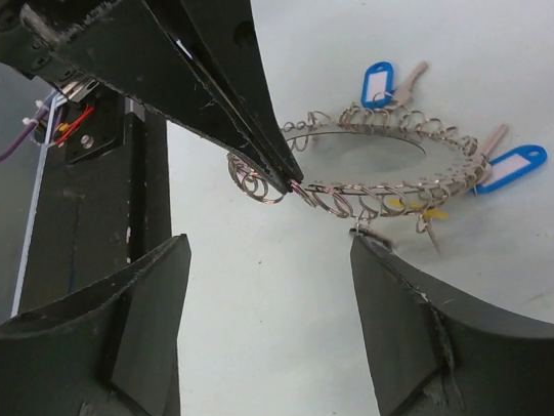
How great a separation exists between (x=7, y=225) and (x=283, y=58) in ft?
1.099

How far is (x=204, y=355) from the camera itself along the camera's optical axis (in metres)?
0.269

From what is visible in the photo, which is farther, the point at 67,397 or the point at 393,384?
the point at 393,384

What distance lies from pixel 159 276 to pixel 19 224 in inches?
14.89

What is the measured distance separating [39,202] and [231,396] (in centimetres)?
29.8

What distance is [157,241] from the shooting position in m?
0.337

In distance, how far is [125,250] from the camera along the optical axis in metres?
0.336

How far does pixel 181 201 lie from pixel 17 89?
39.2 centimetres

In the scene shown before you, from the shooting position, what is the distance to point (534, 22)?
286mm

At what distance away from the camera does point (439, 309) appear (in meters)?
0.081

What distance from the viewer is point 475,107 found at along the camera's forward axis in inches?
10.73

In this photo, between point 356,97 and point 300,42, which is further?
point 300,42

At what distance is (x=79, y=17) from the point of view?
0.079m

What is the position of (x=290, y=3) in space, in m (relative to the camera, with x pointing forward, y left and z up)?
(0.403, -0.014, 0.209)

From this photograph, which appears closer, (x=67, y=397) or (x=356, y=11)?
(x=67, y=397)

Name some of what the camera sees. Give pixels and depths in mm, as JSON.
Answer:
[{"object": "keys", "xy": [378, 85], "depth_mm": 309}]

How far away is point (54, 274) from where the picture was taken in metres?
0.354

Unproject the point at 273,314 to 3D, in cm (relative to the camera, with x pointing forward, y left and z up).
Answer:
(26.3, 0.2, -6.9)
